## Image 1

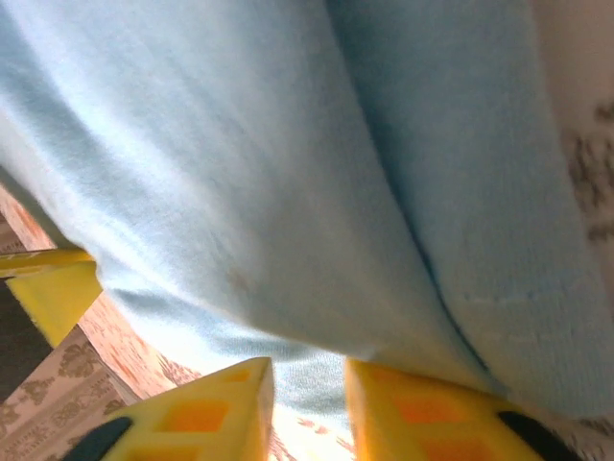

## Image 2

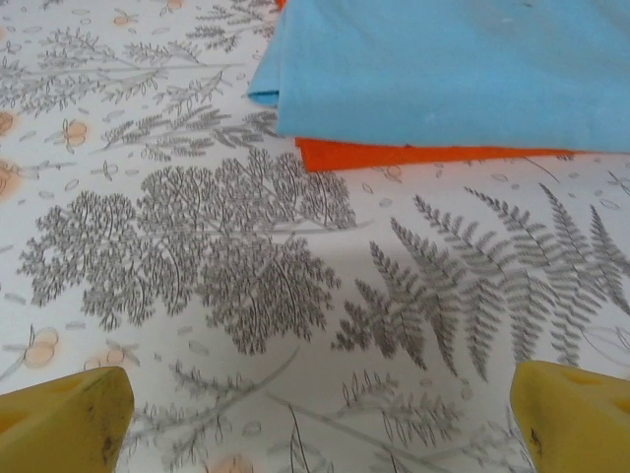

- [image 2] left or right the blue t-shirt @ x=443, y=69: right
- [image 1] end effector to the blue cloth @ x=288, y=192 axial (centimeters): 1.1
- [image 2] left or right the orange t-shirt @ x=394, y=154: right
